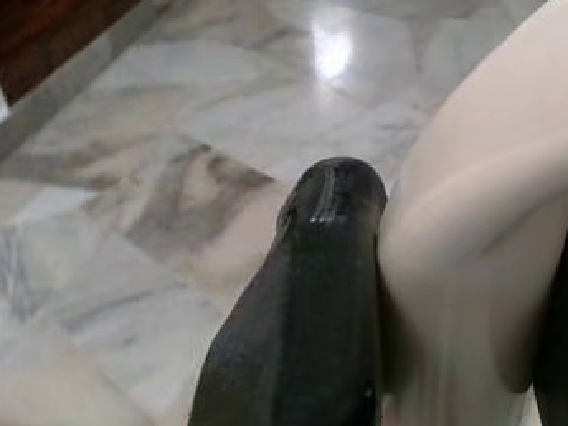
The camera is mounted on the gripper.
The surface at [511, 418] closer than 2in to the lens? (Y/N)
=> N
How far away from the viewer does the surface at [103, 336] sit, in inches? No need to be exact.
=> 43
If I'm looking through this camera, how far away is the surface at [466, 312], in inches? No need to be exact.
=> 3
